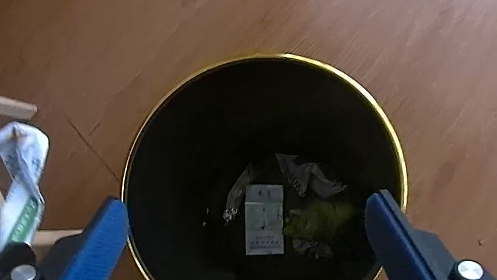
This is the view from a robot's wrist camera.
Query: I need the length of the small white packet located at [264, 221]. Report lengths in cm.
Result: About 9.8 centimeters.
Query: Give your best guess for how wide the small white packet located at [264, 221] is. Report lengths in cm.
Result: About 5.3 centimeters.
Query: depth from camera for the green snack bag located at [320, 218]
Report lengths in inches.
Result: About 17.6 inches.
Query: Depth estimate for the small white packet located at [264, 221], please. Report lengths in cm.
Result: About 47.5 centimeters.
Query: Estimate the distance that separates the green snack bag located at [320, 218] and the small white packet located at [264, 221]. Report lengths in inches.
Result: About 3.0 inches.
